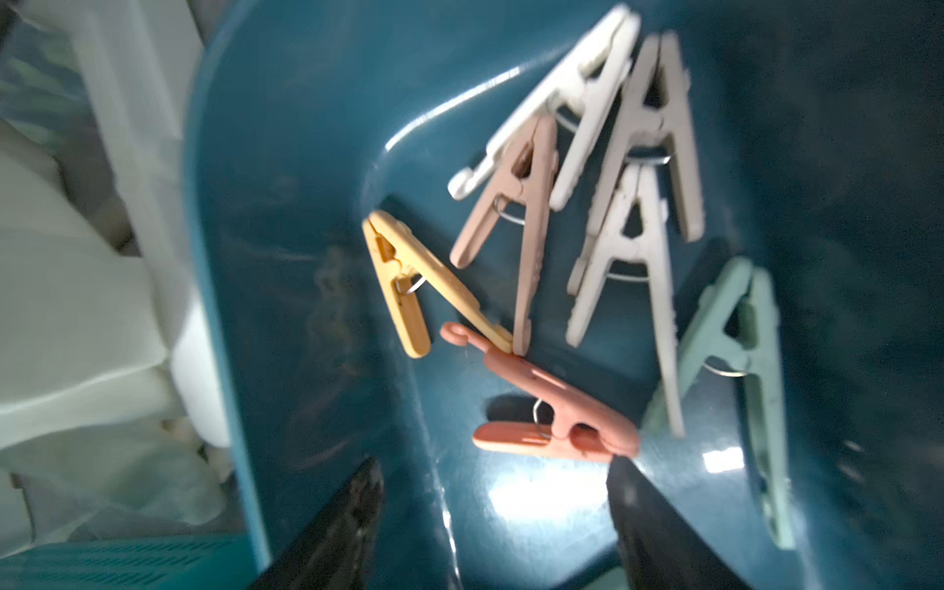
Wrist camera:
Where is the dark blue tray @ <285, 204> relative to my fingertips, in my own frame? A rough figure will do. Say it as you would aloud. Left seventy-four millimetres, up sixty millimetres and forward fifty-seven millimetres.
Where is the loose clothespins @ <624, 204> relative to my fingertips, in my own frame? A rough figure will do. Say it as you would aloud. Right forty-two millimetres, up sixty-three millimetres and forward forty-two millimetres.
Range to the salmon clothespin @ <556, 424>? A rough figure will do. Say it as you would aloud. One hundred fifteen millimetres.
